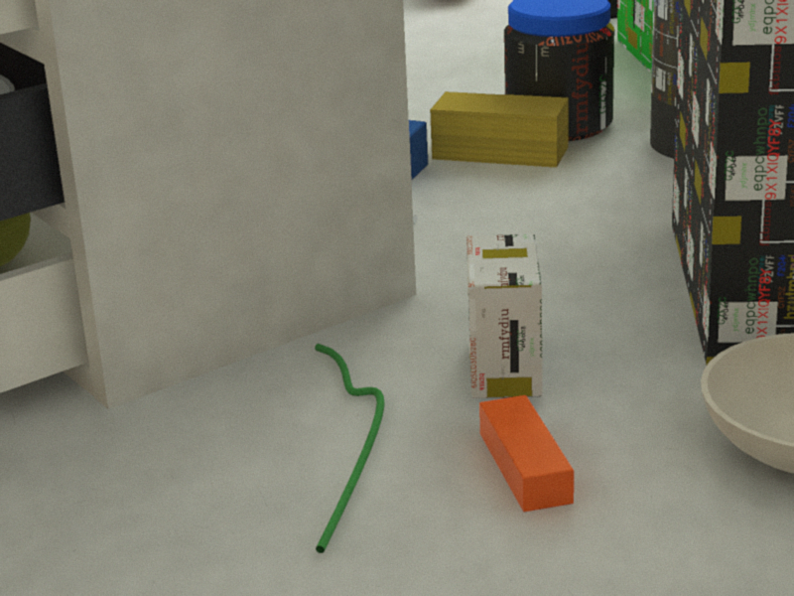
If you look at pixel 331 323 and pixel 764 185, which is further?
pixel 331 323

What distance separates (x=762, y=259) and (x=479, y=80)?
0.533m

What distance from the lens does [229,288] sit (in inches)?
33.60

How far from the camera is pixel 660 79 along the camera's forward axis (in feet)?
3.648

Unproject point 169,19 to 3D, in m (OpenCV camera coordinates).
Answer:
(-0.114, -0.139, 0.776)

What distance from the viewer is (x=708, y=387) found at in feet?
2.498

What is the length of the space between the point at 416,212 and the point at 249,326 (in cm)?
22.2

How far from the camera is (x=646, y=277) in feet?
3.107

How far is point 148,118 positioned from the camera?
2.584 feet

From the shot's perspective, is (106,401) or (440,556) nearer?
(440,556)

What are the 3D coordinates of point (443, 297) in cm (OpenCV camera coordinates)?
(2.8, 0.0, 93.5)

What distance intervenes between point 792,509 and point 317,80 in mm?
336

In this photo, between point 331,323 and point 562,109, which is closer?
point 331,323

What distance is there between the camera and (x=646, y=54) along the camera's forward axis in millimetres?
1308

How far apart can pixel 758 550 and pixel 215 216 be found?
0.333m

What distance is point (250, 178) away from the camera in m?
0.838

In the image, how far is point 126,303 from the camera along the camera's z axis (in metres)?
0.816
